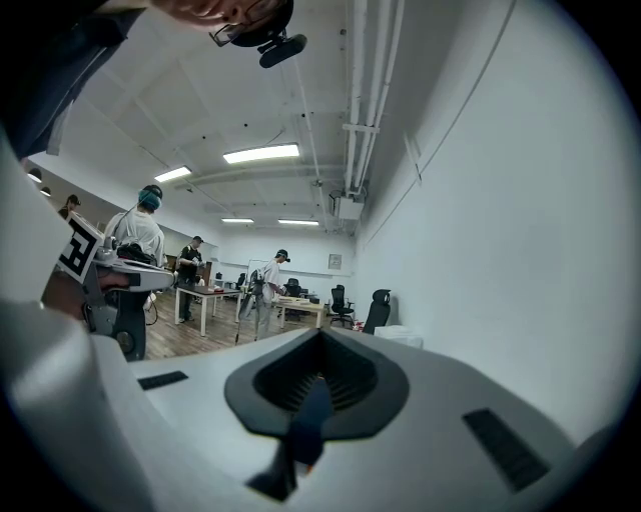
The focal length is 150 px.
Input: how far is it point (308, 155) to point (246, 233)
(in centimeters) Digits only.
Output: 402.7
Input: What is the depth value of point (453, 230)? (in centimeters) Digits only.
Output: 71.9
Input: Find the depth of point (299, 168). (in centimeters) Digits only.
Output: 288.8
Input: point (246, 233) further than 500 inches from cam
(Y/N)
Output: N
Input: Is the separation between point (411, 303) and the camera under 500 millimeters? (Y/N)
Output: N
